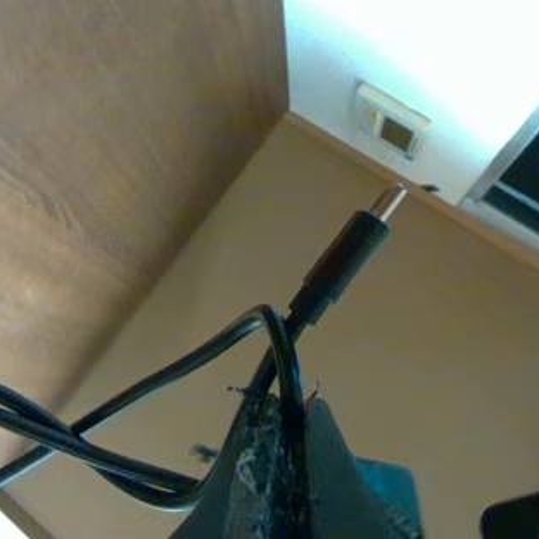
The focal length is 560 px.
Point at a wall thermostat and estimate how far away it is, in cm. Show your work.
Location: (394, 123)
Opposite edges: (357, 104), (421, 141)
Span in pixels = √((421 - 357)² + (141 - 104)²) = 74 px
Actual span ≈ 11.7 cm
Depth = focal length × actual span / span in pixels = 560 × 11.7 / 74 = 88.5 cm
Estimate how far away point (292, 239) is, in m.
1.01
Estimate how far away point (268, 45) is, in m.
0.82
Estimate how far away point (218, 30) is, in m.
0.67
